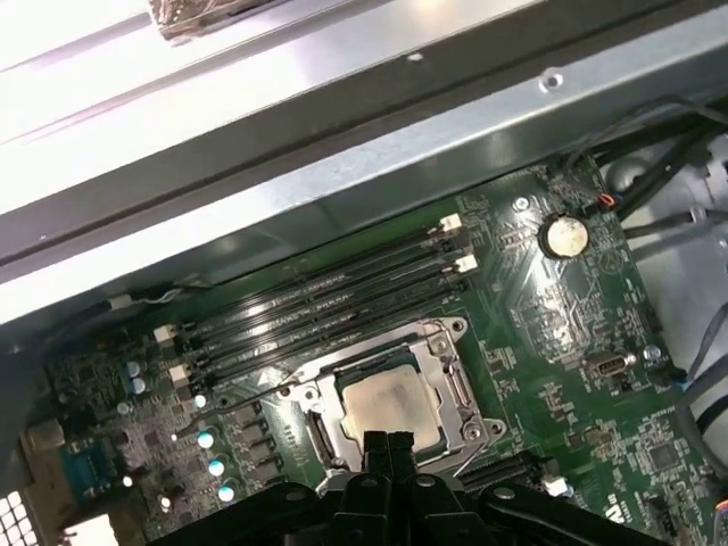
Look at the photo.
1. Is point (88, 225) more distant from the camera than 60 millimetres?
Yes.
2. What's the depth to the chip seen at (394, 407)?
The distance between the lens and the chip seen at (394, 407) is 222 millimetres.
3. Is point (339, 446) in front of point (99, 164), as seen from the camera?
Yes.
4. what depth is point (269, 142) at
The range from the camera to point (269, 142) is 81 millimetres.
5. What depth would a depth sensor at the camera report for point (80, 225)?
The z-distance from the camera to point (80, 225) is 81 millimetres.
